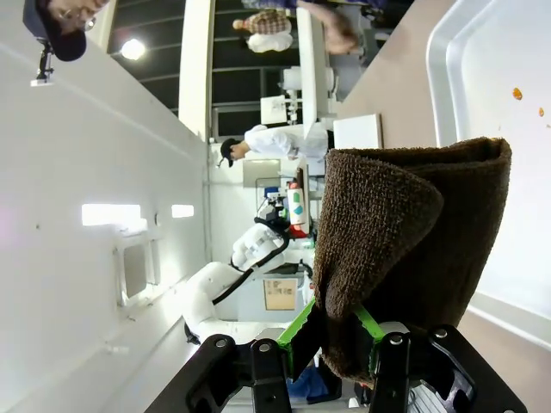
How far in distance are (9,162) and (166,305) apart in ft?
8.811

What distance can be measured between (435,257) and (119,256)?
9.457 feet

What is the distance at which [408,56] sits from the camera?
0.466 meters

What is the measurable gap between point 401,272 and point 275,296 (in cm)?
318.9

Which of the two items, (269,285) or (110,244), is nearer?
(110,244)

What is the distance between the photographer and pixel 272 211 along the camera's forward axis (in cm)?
113.5

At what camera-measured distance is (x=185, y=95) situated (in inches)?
190.61

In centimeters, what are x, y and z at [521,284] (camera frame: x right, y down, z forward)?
(24.8, 6.8, 23.5)

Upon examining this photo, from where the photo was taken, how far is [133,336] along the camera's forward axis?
2.697 m

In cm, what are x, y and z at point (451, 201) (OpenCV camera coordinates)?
(6.1, -0.5, 9.5)

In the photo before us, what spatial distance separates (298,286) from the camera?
3117mm

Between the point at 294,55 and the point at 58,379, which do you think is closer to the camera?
the point at 58,379

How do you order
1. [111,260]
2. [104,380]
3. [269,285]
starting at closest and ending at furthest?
[104,380] → [111,260] → [269,285]

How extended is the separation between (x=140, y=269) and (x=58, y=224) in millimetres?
1315

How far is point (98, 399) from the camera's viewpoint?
6.265 ft

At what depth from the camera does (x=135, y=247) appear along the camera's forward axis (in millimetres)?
2948

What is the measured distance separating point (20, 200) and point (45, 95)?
0.711 m

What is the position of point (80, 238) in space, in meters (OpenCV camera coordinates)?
(-1.408, 0.168, 2.035)

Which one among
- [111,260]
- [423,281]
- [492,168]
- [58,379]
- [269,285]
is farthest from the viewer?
[269,285]

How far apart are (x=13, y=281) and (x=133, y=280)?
5.089 ft

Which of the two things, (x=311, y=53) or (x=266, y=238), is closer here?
(x=266, y=238)

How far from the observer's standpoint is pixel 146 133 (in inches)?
126.68

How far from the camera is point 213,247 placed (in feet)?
18.487
